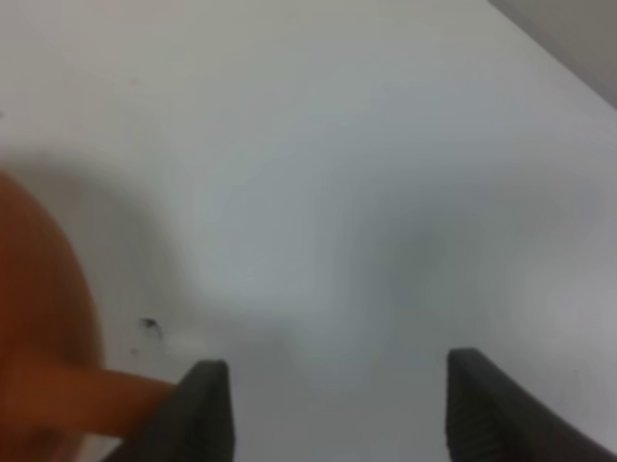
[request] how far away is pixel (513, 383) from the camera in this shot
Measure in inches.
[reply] 3.8 in.
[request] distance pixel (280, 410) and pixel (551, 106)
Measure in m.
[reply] 0.180 m.
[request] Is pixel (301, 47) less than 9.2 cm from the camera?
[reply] No.
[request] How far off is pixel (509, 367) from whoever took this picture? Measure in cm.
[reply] 21.8 cm.
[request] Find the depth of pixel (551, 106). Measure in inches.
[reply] 10.4 in.
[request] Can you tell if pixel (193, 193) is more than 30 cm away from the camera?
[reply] No.
